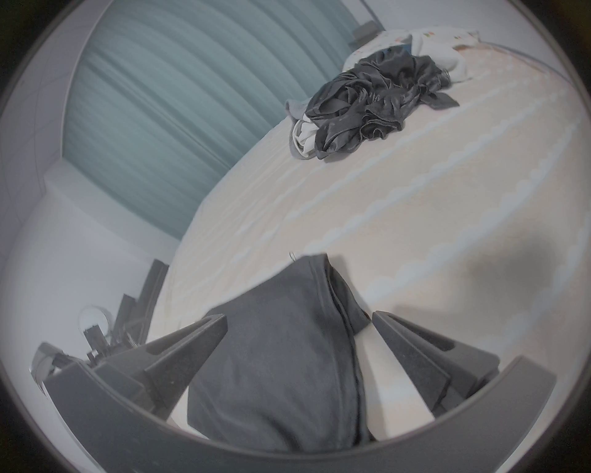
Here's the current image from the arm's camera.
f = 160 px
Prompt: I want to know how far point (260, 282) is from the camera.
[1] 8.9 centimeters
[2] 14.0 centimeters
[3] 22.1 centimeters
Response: 3

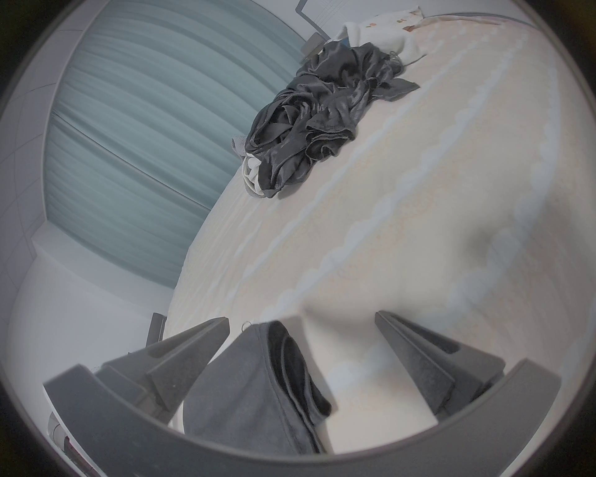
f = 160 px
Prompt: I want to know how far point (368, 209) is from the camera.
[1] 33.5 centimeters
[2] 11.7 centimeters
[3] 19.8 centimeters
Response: 2

